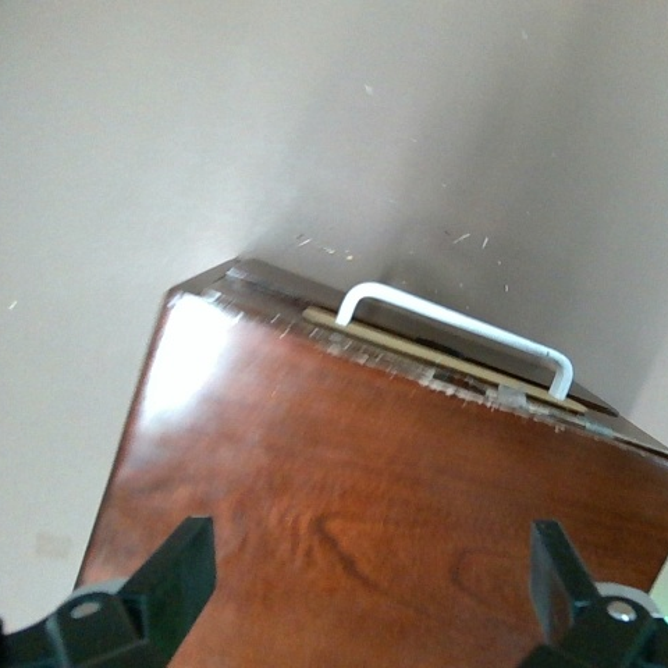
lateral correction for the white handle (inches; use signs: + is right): -0.4
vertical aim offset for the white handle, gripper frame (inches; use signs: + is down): -3.0
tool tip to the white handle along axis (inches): 7.1
